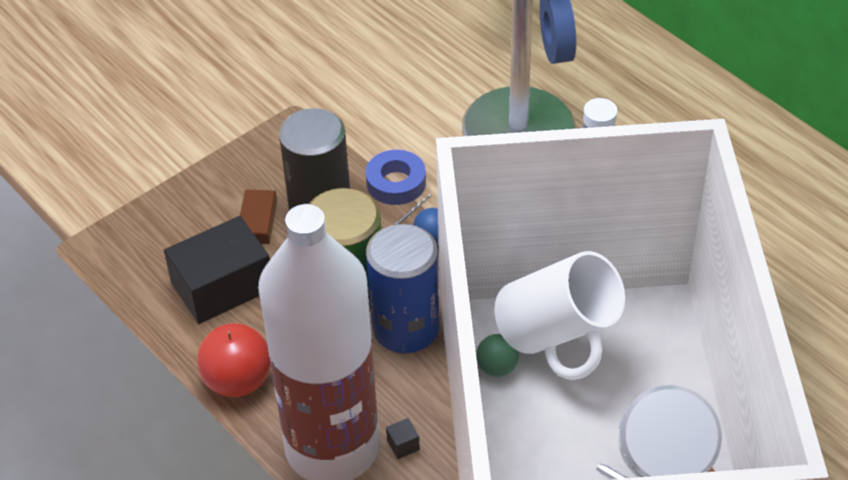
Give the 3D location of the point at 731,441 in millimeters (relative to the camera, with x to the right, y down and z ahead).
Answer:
(279, 183, 1395)

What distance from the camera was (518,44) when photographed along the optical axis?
1.59m

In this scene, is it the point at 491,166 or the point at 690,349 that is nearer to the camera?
the point at 491,166

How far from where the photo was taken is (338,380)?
50.59 inches

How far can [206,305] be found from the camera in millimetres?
1511

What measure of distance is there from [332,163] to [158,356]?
25.5 centimetres

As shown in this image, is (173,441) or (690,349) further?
(173,441)

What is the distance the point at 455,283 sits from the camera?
1.27m

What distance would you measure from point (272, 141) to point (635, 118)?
40.2cm

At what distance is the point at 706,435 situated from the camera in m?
1.29

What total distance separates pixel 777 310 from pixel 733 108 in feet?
1.69

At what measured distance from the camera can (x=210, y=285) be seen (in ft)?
4.90

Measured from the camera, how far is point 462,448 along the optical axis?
4.248 feet

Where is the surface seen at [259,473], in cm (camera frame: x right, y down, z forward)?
(-26.2, 37.1, 244.9)

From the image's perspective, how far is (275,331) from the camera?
4.099 feet

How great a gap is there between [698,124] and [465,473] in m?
0.38

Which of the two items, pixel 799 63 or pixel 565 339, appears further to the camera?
pixel 799 63
